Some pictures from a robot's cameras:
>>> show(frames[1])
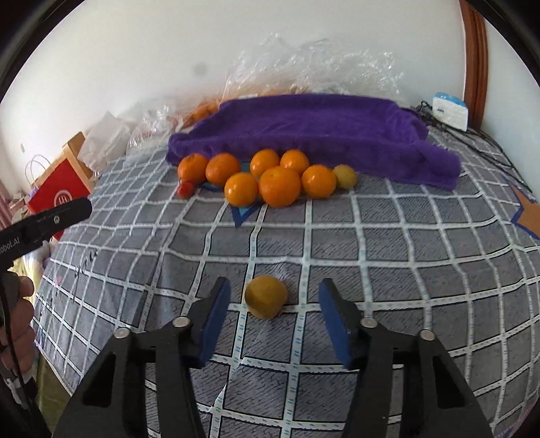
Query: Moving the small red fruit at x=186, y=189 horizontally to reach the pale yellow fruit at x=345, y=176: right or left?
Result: right
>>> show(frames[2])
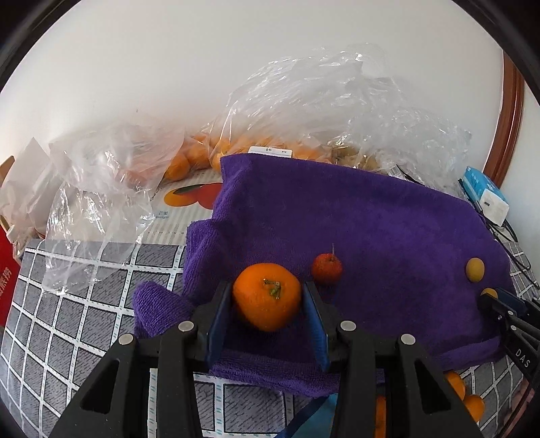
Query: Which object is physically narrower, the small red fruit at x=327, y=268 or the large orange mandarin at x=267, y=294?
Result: the small red fruit
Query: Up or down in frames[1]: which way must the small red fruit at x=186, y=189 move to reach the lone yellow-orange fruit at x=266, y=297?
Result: down
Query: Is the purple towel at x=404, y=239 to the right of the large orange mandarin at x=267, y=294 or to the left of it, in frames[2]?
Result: right
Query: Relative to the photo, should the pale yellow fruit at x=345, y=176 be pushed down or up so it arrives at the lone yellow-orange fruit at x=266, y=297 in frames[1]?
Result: down
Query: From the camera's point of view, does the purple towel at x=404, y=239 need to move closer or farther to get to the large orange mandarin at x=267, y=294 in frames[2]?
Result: closer
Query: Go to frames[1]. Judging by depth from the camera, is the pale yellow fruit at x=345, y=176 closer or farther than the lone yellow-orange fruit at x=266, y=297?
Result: farther
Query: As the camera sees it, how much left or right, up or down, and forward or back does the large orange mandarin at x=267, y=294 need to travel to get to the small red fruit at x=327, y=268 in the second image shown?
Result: right: 4.2 cm; up: 0.7 cm; forward: 3.8 cm
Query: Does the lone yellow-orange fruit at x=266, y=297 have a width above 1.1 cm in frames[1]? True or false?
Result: true
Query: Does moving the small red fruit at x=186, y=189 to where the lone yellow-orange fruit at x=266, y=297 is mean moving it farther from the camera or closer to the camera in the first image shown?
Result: closer
